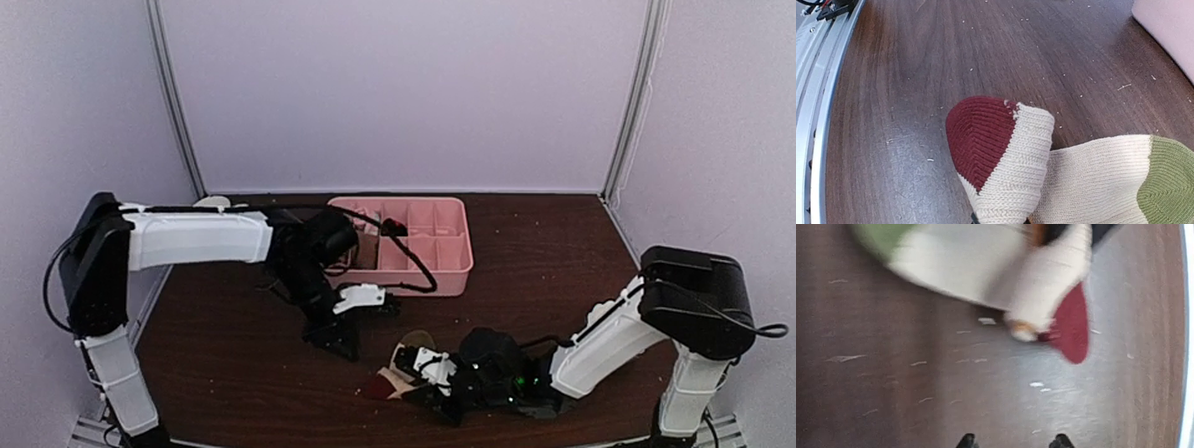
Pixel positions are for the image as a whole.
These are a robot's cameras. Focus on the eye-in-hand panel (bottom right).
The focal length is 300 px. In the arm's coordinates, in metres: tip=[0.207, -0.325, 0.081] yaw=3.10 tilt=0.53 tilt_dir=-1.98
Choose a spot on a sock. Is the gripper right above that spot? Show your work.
Sock: pixel (969, 241)
Where the gripper would land: (987, 389)
Offset right in the picture ≈ -0.012 m
Offset up in the picture ≈ 0.089 m
Picture right, in the arm's axes = (cos(yaw), sin(yaw)) = (cos(3.10), sin(3.10)) = (-0.999, 0.042)
Picture up, in the arm's axes = (-sin(yaw), cos(yaw)) = (-0.042, -0.999)
Move = offset right × picture right + offset up × picture up = -0.012 × (-0.999, 0.042) + 0.089 × (-0.042, -0.999) = (0.008, -0.089) m
New position = tip + move = (0.207, -0.325) + (0.008, -0.089) = (0.215, -0.414) m
Distance to move = √(0.008² + (-0.089)²) = 0.089 m
Lined up (within 0.02 m)? 0.089 ≥ 0.02, so no
